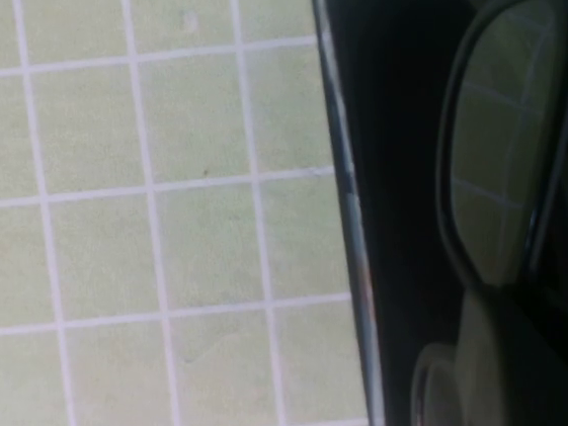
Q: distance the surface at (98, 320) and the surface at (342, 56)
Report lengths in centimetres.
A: 13.5
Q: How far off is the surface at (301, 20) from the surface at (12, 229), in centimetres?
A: 13.3
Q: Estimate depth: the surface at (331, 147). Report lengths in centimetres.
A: 23.0
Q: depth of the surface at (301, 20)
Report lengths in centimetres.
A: 23.0
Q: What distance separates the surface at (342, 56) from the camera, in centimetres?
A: 22.7
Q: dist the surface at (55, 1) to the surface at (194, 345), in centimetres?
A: 13.8
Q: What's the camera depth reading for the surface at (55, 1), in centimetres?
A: 23.0
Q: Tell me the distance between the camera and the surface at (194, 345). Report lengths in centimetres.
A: 23.3
